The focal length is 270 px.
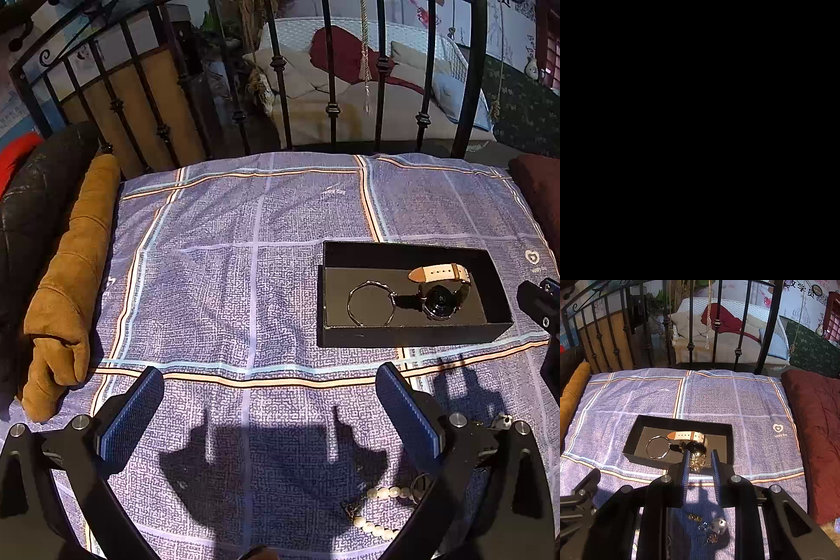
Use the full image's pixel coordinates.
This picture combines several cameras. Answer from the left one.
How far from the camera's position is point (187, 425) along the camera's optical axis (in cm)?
19.1

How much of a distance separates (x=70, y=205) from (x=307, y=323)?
0.364 metres

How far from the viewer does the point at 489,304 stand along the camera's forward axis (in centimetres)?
22.3

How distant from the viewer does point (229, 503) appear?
149 mm

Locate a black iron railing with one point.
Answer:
(331, 110)

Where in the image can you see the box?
(328, 297)

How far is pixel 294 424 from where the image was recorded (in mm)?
187

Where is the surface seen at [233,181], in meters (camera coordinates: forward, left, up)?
(0.385, 0.070, 0.153)

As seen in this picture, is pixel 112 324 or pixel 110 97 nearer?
pixel 112 324

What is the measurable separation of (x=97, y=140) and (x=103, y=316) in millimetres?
385

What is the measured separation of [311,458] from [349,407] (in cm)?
5.3

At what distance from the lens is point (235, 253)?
30.1 centimetres

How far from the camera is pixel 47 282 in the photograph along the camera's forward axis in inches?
8.08

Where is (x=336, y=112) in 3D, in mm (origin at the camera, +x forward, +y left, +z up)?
(511, -132, 386)

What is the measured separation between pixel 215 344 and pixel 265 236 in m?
0.145

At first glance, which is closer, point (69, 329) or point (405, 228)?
point (69, 329)

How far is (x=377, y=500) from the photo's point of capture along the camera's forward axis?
142 millimetres

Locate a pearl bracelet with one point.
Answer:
(377, 508)

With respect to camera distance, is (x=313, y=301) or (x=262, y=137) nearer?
(x=313, y=301)

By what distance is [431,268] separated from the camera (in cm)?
21.0
